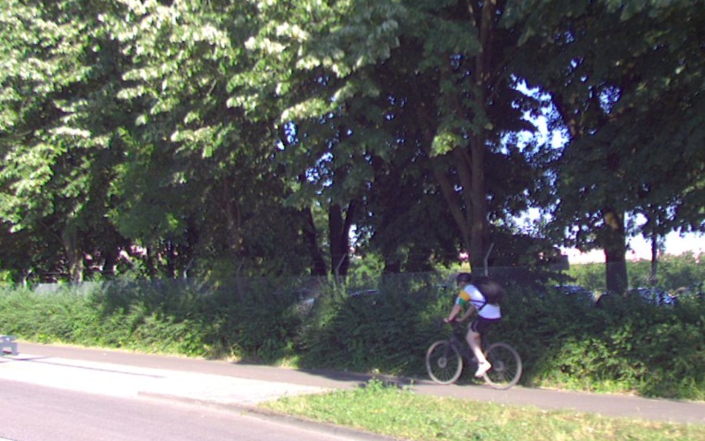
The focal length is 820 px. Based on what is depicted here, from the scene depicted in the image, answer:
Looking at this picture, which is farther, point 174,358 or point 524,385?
point 174,358

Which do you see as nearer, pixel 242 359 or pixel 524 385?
pixel 524 385

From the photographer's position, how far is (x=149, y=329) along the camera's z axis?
66.1 feet

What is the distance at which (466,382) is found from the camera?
12512 mm

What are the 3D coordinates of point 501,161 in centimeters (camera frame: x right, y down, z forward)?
(315, -118, 1723)

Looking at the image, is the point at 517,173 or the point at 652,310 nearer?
the point at 652,310

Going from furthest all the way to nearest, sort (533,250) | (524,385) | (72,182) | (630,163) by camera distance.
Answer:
(72,182), (533,250), (630,163), (524,385)

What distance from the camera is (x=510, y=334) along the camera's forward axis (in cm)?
1188

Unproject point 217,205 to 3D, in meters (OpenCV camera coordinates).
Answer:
(-3.96, -0.41, 24.34)

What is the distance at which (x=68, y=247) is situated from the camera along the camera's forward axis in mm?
29785

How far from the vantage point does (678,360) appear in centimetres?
1145

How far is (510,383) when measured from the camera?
11816 mm

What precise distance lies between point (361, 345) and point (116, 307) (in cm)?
854

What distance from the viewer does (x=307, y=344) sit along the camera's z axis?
60.8 ft

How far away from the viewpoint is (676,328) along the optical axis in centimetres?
1137

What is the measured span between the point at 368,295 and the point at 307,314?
2.71 meters

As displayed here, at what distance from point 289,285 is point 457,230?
4.34 m

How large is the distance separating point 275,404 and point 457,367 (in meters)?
3.42

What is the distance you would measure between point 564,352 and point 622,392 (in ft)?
3.78

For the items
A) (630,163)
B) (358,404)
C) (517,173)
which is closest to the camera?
(358,404)

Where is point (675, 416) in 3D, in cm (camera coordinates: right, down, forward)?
(375, 221, 925)

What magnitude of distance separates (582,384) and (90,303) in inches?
596

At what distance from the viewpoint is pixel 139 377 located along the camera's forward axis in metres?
13.9
